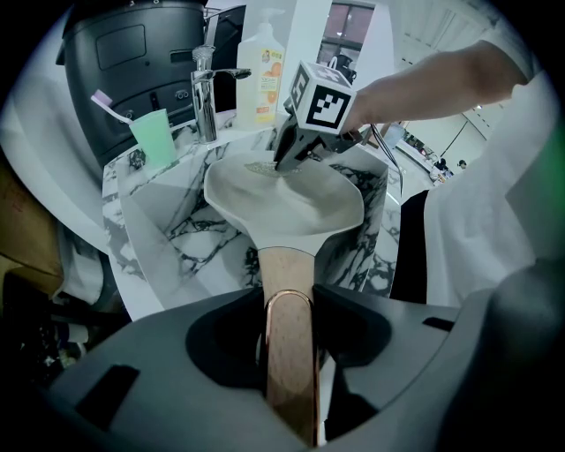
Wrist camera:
(1) If you stretched a string from the spot at (x=398, y=240) straight to the spot at (x=263, y=197), how long would it be (centimetres)? Round it.
Solution: approx. 29 cm
(2) Could you estimate how far the spot at (x=237, y=192) is from the camera (centimetres)? Round it.
Solution: approx. 30 cm
(3) how far away is the spot at (x=173, y=254) from the spot at (x=287, y=166)
Measure in centimetres. Round it.
Solution: approx. 30 cm
(4) what is distance of the spot at (x=398, y=240) to the camera
Measure in centimetres. Round it.
Solution: approx. 13 cm
(5) Need depth of the spot at (x=258, y=126) from the camera. Measure in centimetres. Round it.
Solution: approx. 30 cm
(6) Which of the spot at (x=287, y=166) or the spot at (x=263, y=197) is the shorter distance from the camera?
Solution: the spot at (x=287, y=166)
(7) Compute the depth of the spot at (x=312, y=121) in camera coordinates. Measure in centimetres. Round it.
Solution: approx. 15 cm
